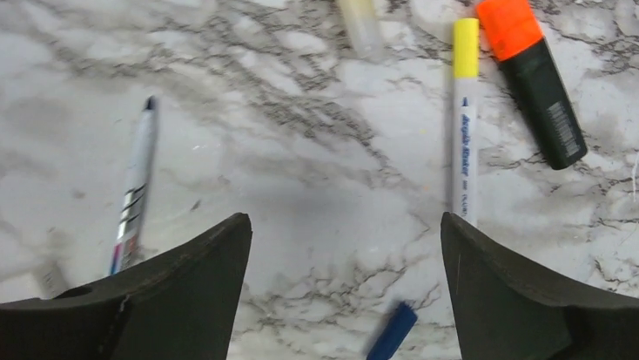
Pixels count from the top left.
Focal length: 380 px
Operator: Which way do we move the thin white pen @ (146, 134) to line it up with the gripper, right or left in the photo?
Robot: right
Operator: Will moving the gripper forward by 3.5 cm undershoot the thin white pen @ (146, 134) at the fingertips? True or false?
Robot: true
